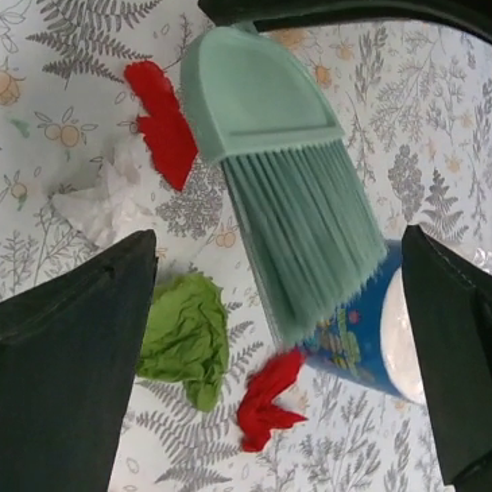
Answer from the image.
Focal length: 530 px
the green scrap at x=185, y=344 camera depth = 0.341 m
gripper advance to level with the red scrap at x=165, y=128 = 0.169 m
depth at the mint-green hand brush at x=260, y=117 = 0.191 m
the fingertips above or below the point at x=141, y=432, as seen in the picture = above
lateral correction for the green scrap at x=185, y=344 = left
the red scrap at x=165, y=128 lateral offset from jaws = left: 0.078 m
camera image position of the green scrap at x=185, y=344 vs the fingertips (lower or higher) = lower
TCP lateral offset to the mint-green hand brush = left: 0.007 m
